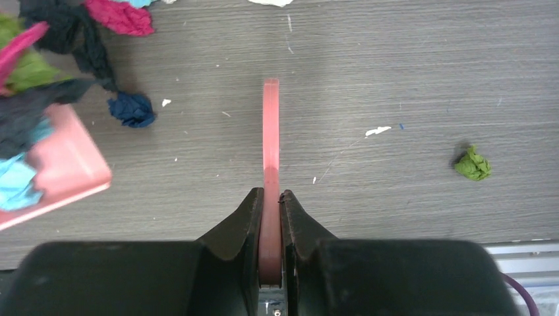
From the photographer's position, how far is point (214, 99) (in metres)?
0.30

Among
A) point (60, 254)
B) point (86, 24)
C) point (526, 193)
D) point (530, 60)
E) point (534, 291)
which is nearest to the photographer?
point (60, 254)

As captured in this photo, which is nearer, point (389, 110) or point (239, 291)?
point (239, 291)

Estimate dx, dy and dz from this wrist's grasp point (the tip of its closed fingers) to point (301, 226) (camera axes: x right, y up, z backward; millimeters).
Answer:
(11, -3, 56)

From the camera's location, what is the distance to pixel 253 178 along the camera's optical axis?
1.074ft

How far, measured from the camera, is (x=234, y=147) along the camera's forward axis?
0.32 m

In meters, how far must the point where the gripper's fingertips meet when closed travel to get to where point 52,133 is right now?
0.17

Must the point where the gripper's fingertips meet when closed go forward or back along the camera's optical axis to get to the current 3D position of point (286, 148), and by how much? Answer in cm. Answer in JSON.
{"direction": "forward", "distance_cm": 17.1}

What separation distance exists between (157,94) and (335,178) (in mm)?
216

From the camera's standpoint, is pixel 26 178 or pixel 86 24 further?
pixel 86 24

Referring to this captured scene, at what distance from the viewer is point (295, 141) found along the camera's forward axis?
1.046 feet

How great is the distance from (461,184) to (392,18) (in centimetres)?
20.9

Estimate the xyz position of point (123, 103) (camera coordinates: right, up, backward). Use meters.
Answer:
(-0.152, 0.058, -0.282)

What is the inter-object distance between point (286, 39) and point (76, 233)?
32.7 centimetres

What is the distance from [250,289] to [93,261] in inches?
2.18

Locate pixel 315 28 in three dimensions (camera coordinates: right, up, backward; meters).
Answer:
(0.040, 0.136, -0.291)

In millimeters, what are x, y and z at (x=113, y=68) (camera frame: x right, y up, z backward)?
(-168, 97, -292)

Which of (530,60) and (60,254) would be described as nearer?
(60,254)

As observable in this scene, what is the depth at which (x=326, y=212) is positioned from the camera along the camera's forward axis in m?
0.34

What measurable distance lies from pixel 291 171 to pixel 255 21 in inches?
6.41

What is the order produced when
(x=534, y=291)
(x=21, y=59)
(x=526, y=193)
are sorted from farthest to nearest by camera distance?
(x=534, y=291)
(x=526, y=193)
(x=21, y=59)

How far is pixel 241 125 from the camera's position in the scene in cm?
31.2

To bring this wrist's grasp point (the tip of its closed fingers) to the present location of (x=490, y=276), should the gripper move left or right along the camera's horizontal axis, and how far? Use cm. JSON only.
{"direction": "right", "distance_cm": 2.7}

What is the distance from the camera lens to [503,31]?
299mm

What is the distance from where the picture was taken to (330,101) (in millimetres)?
309

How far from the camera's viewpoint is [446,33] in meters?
0.30

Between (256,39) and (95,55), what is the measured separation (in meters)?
0.16
